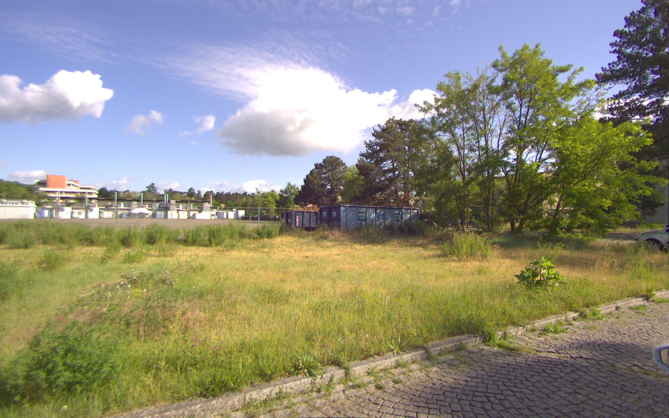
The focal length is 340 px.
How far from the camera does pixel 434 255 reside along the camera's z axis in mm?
11548

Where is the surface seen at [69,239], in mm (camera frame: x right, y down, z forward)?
(-9434, 955, 12105)

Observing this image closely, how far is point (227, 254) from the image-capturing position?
37.7 feet

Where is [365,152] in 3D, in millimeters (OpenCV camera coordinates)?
(5263, -10530, 63309)

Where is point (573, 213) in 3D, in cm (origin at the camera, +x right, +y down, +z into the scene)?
(1115, 8, 1622)

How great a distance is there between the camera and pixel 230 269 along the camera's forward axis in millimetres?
8721

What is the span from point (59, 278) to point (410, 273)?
7.48 m

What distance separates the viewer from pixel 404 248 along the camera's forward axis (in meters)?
13.2

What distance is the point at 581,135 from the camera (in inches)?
626

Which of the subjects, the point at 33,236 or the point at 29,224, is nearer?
the point at 33,236

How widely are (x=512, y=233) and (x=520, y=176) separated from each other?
2739 mm

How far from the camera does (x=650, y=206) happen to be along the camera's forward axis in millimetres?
52561

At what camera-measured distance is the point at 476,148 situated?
20.4 metres

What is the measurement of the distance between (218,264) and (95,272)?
2613 millimetres

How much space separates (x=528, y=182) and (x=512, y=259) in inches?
251

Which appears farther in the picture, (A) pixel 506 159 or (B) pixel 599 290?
(A) pixel 506 159

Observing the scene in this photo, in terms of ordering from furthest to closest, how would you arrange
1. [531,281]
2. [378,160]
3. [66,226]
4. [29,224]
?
[378,160] > [29,224] > [66,226] > [531,281]

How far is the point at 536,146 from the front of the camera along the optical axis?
1728 cm

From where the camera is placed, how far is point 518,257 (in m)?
10.3

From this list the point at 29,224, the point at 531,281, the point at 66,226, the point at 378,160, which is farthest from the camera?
the point at 378,160

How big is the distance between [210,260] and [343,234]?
28.8 ft

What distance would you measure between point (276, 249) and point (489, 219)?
1242 cm

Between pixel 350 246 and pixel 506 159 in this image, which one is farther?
pixel 506 159
